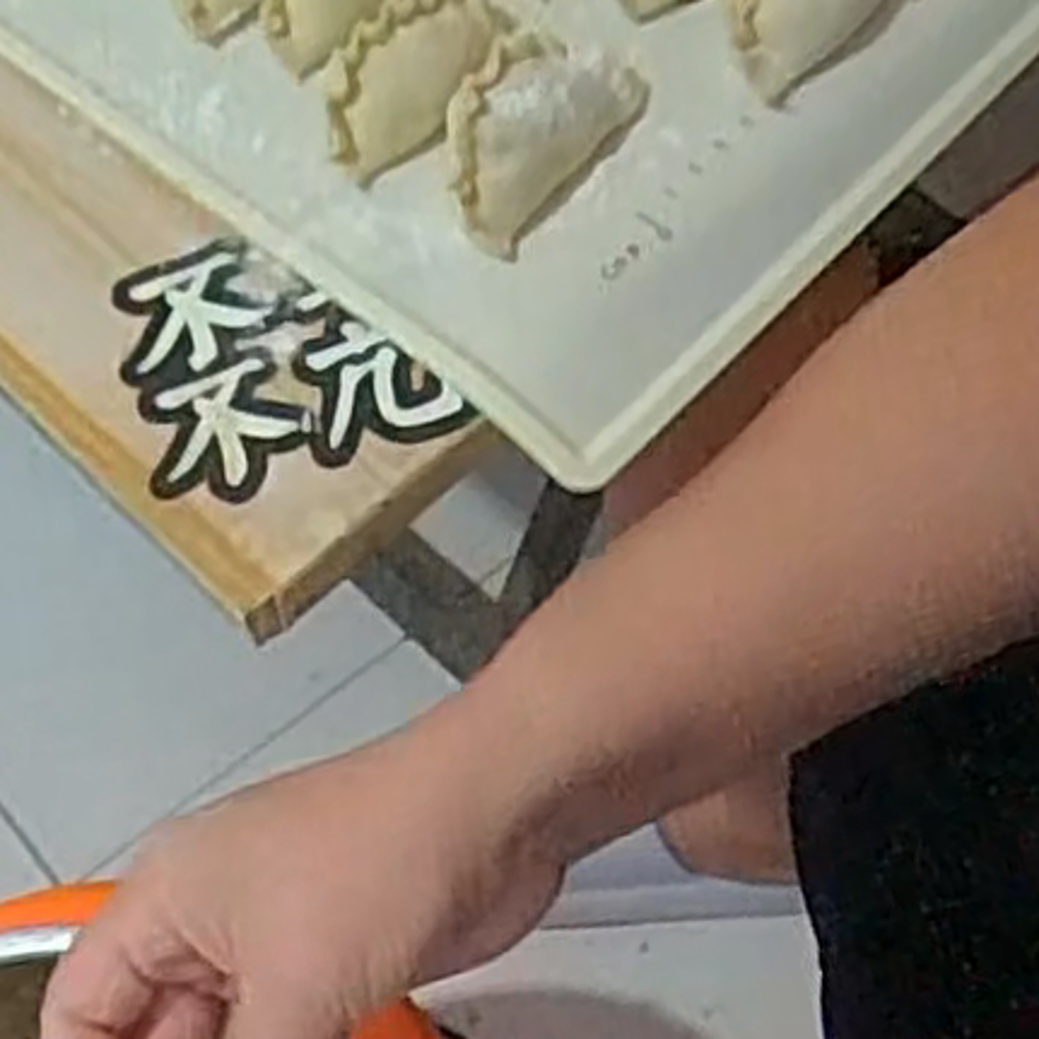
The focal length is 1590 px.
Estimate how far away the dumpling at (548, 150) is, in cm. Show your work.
Opposite edges: (626, 63), (465, 230)
Actual span ≈ 5.5 cm
Apparent span = √((626 - 465)² + (230 - 63)²) = 232 px
Depth = focal length · actual span / apparent span = 1590 · 5.5 / 232 = 37.7 cm
